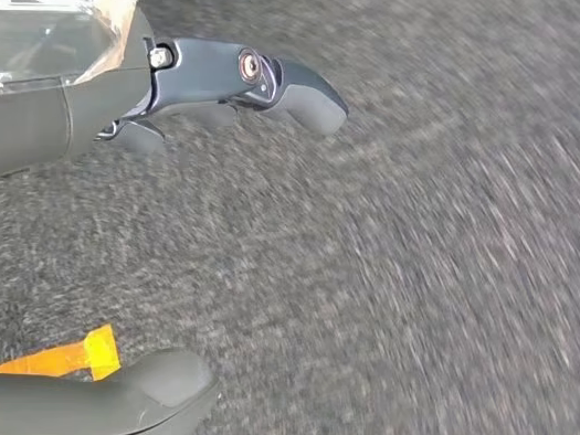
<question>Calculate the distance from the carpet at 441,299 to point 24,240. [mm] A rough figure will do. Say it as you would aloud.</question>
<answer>five hundred ninety-one millimetres</answer>
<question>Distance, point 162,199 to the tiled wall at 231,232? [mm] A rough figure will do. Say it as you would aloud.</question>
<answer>can't see any tiled wall</answer>
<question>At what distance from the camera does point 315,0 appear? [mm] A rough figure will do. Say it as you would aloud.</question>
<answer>seven hundred seventy-three millimetres</answer>
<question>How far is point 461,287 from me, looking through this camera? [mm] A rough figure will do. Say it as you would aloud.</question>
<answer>six hundred sixty-one millimetres</answer>
